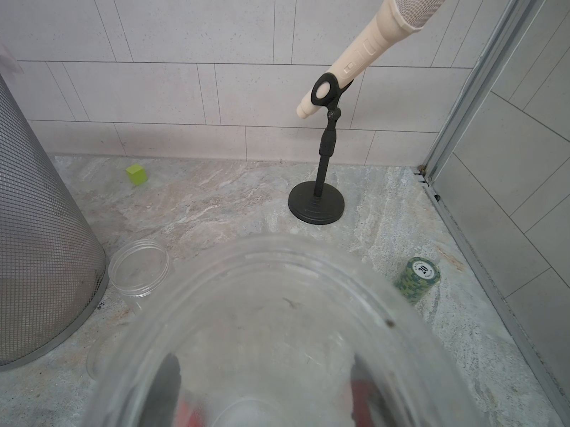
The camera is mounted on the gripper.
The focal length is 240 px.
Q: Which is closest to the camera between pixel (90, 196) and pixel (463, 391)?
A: Pixel (463, 391)
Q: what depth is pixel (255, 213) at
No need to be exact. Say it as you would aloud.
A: Four hundred seventy-eight millimetres
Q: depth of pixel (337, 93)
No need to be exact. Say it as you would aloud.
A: Three hundred sixty-nine millimetres
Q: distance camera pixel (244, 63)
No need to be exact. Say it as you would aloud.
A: Five hundred one millimetres
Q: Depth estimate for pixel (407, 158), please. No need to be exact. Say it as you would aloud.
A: Six hundred thirty-three millimetres
